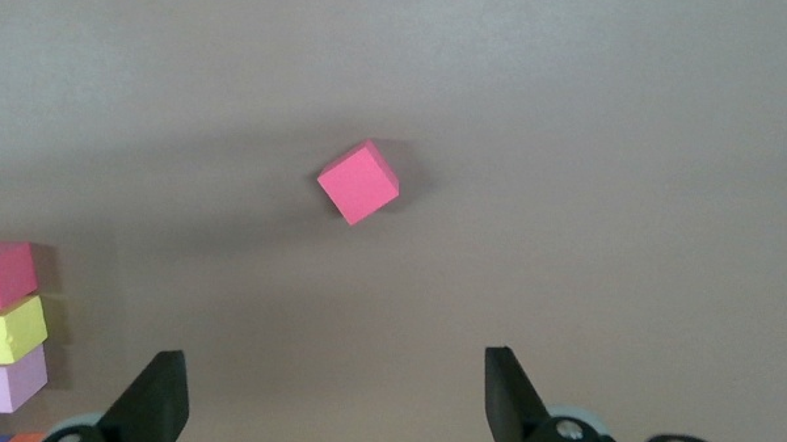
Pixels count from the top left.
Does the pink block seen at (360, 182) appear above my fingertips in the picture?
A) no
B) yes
B
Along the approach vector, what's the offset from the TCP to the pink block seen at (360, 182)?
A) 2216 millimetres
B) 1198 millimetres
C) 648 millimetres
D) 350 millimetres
D
